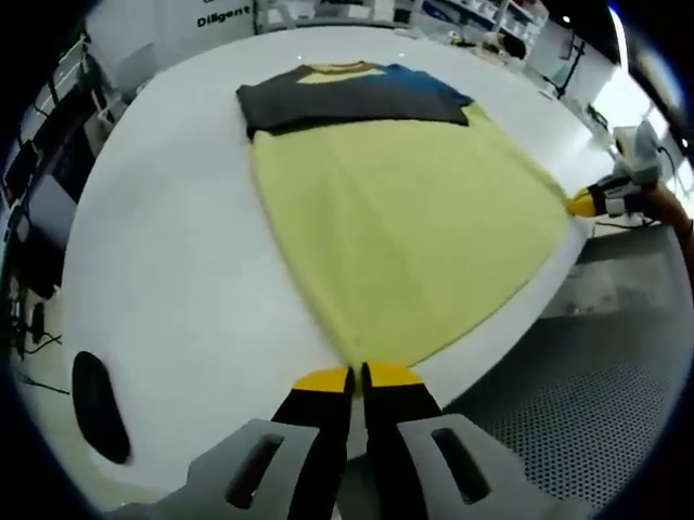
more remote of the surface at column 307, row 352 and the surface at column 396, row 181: surface at column 396, row 181
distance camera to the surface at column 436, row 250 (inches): 6.2
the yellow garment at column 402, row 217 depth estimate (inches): 6.6
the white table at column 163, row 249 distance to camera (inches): 5.5
